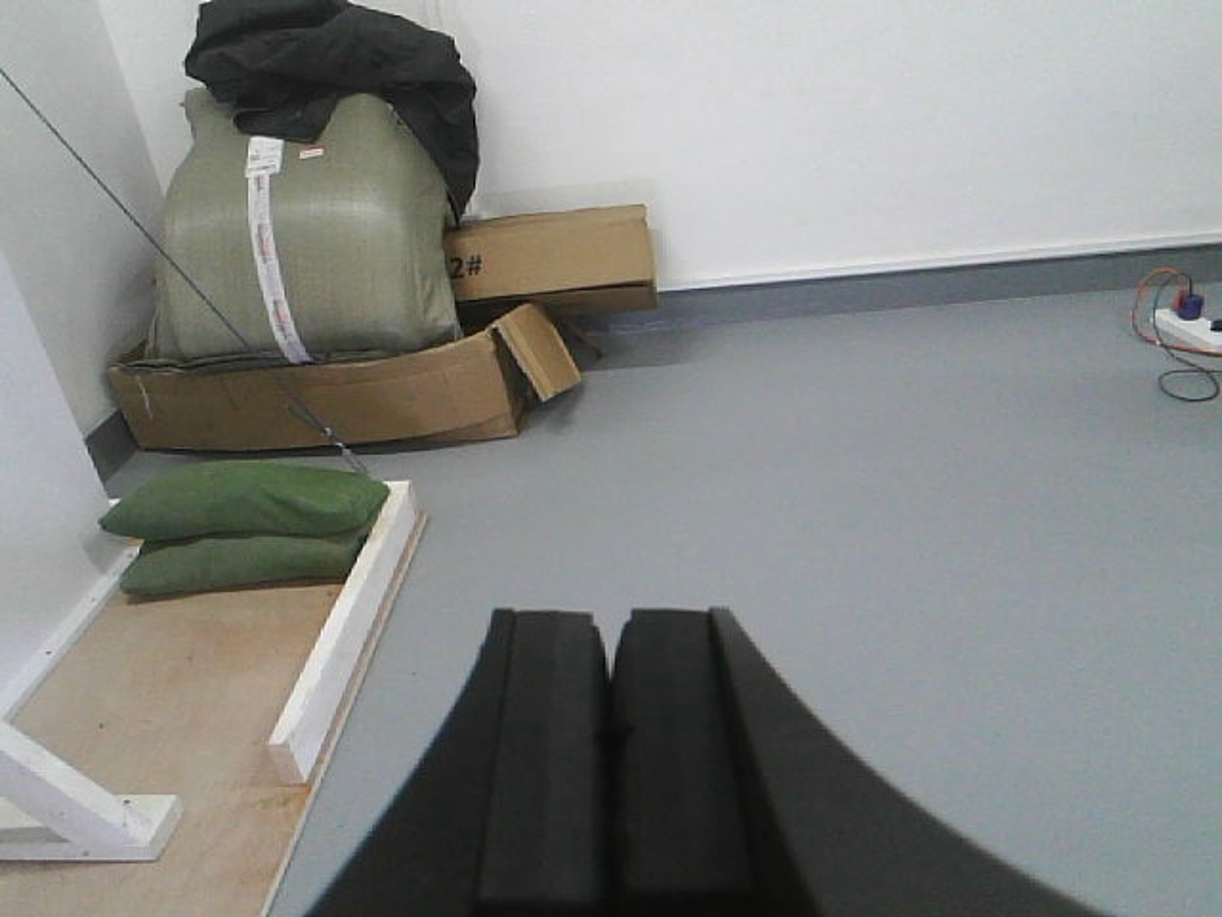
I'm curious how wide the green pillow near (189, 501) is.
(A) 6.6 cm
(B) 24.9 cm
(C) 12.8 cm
C
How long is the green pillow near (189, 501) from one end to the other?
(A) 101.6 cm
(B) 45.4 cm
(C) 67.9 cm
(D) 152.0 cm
B
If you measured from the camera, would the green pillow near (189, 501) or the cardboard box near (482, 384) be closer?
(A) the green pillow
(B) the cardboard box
A
